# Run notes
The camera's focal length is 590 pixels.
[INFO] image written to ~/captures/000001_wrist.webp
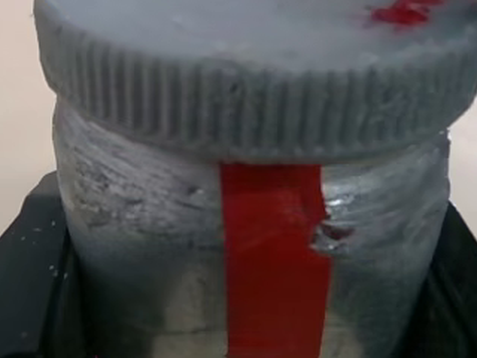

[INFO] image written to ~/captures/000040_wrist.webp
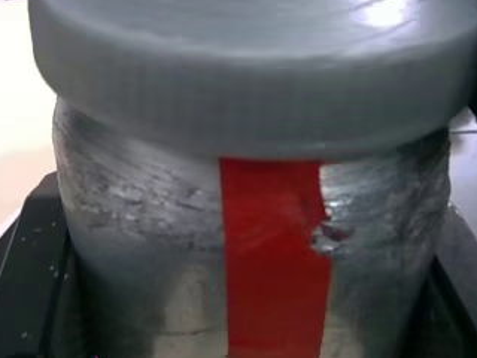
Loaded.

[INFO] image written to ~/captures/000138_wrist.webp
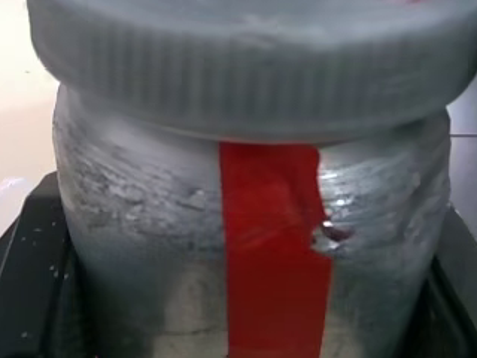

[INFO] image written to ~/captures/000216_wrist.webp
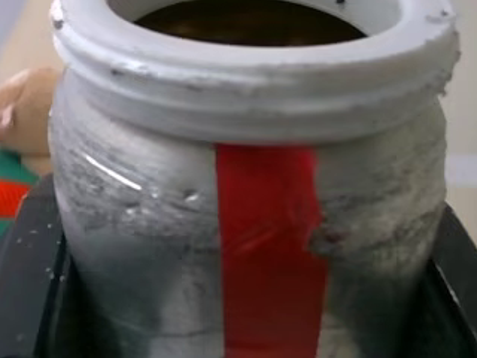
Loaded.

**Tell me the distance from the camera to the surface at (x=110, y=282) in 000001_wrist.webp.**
65 mm

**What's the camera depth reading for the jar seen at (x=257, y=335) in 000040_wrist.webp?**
63 mm

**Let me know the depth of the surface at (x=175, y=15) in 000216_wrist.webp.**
70 mm

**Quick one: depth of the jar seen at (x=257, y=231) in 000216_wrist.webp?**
56 mm

